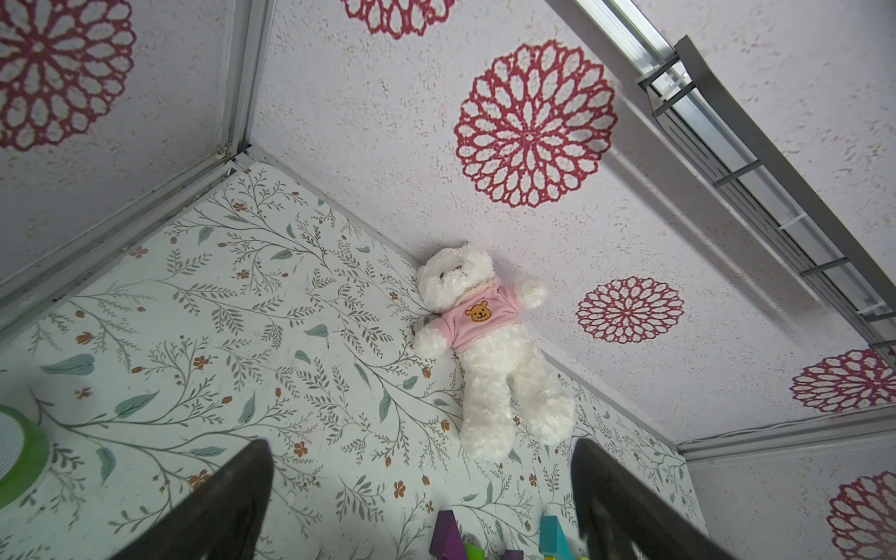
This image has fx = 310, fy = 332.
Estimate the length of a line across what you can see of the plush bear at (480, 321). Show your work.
True size ≈ 28.7 cm
Edge pixels: (463, 246), (510, 448)
Size in pixels = √((510 - 463)² + (448 - 246)²) = 207 px
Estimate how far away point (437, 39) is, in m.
0.387
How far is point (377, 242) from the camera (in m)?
0.554
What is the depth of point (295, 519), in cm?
7.7
